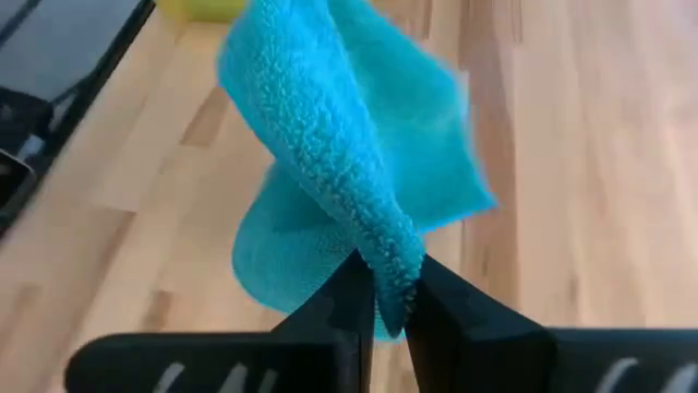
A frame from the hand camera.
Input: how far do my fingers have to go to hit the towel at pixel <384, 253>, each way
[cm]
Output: 0.3 to the left; 1.2 up; 1.9 back
